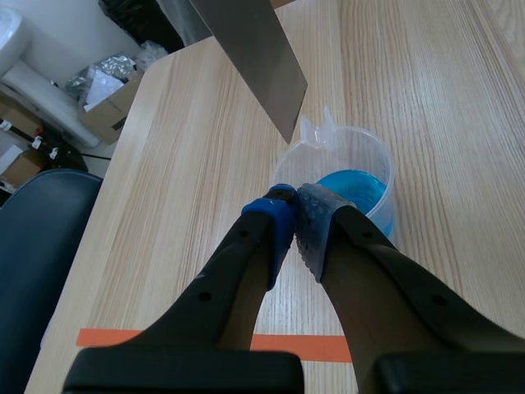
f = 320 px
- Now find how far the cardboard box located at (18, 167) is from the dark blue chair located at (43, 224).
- 171.8 cm.
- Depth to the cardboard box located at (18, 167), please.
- 181.9 cm.
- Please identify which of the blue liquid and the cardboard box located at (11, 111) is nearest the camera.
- The blue liquid.
